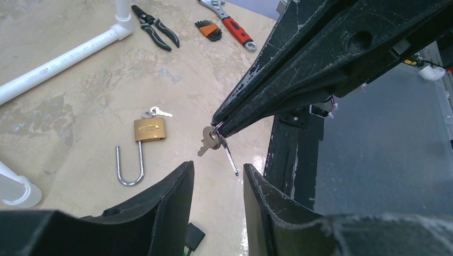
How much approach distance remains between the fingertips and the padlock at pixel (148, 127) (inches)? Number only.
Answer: 8.7
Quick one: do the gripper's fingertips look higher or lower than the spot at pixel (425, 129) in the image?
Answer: lower
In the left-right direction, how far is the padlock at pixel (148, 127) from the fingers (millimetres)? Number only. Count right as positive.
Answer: -149
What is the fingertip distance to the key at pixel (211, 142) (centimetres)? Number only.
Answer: 2.1
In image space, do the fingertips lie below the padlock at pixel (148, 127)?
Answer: yes
